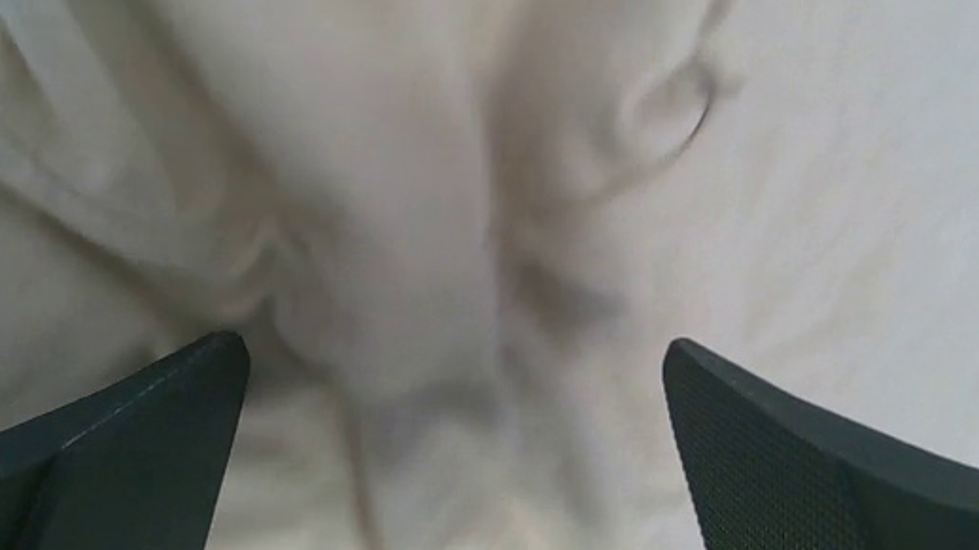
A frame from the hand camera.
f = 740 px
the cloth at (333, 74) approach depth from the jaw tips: 2.7 cm
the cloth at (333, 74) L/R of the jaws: left
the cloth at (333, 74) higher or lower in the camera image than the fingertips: higher
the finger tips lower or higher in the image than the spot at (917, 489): higher
